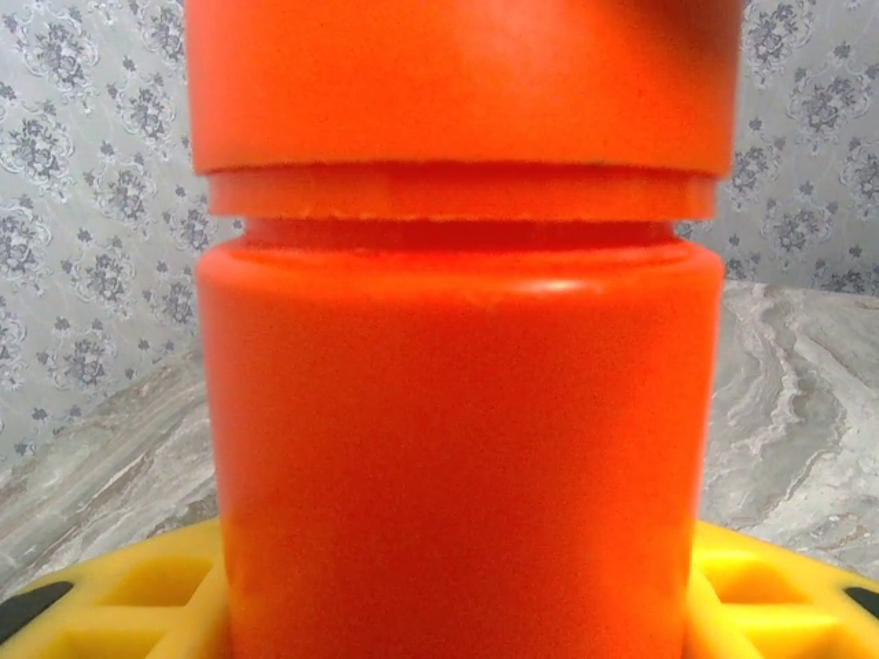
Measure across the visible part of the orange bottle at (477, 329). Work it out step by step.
True size ~ 4.9 cm
Edge pixels: (203, 329), (716, 329)
Size in pixels = 716 - 203 = 513 px
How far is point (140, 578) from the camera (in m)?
0.066
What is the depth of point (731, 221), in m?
0.610
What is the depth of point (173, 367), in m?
0.569
